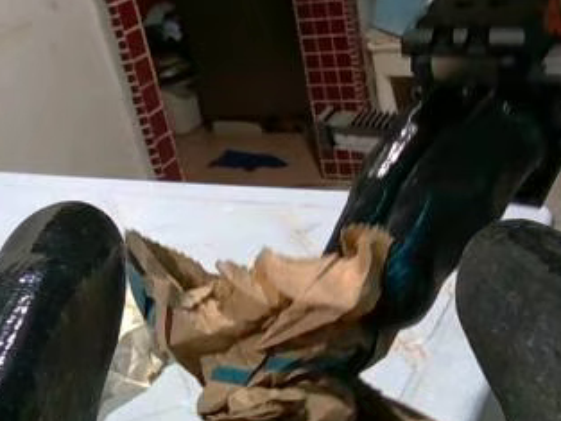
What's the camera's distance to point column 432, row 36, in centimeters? ~20.6 cm
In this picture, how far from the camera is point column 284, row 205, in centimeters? ~57.9 cm
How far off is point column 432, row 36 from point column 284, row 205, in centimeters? ~37.8 cm
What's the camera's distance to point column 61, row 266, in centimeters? ~7.8 cm
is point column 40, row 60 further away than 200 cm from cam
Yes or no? No
